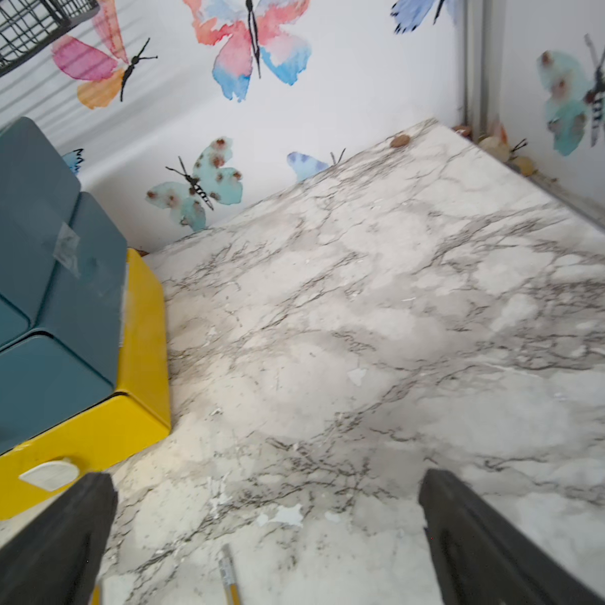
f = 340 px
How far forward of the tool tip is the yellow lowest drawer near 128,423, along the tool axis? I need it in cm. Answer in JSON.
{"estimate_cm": 14.1}
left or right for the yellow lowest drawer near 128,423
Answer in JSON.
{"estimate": "left"}
